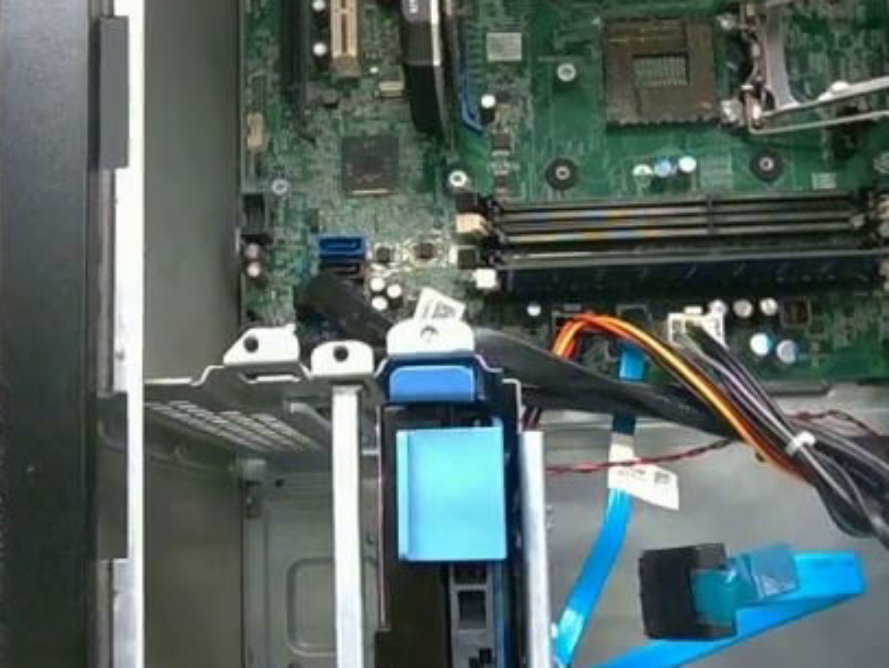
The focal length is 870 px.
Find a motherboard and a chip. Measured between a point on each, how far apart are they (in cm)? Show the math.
Motherboard: at (498, 134), depth ≈ 32.1 cm
Chip: at (366, 156), depth ≈ 32.3 cm
Difference across the image ≈ 4.9 cm
Depth difference = 32.3 - 32.1 = 0.2 cm
Distance = √(difference across the image² + depth difference²) = √(4.9² + 0.2²) = 4.9 cm
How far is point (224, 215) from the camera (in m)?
0.299
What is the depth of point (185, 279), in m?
0.253
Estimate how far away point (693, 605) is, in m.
0.130
